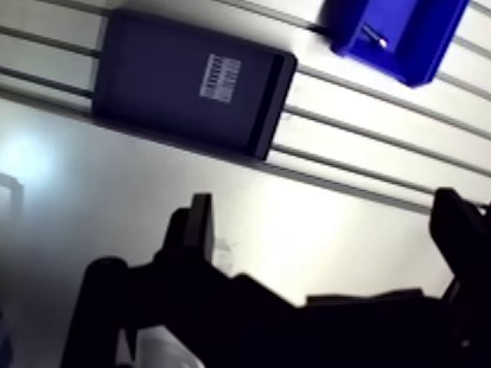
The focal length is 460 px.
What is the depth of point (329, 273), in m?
0.612
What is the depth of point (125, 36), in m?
0.489
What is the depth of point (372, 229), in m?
0.586
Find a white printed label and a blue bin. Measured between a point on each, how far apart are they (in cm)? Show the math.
White printed label: pixel (221, 77), depth ~ 51.0 cm
Blue bin: pixel (400, 12), depth ~ 48.8 cm
Difference in the image plane ~ 22.0 cm
Depth difference = 51.0 - 48.8 = 2.2 cm
Total distance = sqrt(difference in the image plane**2 + depth difference**2) = sqrt(22.0**2 + 2.2**2) = 22.1 cm
